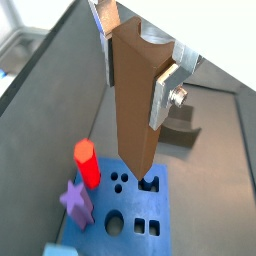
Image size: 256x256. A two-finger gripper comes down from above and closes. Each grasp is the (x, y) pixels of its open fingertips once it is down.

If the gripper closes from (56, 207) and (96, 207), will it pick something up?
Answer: Yes

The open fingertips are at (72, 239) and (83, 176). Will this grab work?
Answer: Yes

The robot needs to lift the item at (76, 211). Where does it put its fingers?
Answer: [[64, 219], [92, 188]]

